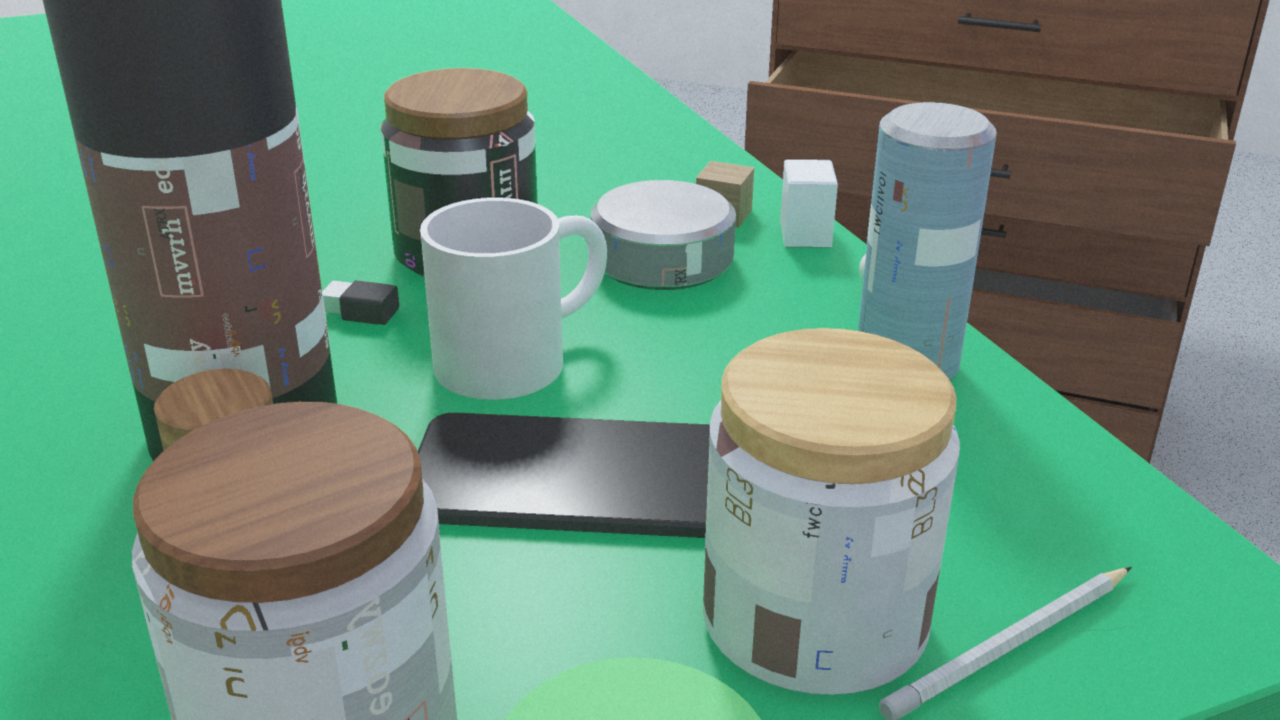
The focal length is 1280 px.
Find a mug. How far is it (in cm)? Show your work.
Pixel: (501, 293)
Edges: (509, 199), (527, 393)
Apparent size = sqrt((527 - 509)**2 + (393 - 199)**2) = 195 px
True size ~ 9.9 cm
Distance from the camera = focal length * true size / apparent size = 1280 * 9.9 / 195 = 65.0 cm
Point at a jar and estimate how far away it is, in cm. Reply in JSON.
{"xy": [827, 508], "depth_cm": 41.3}
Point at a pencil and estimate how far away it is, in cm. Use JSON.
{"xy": [997, 646], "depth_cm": 47.3}
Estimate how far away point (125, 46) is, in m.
0.47
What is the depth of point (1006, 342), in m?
2.07
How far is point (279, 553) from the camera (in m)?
0.34
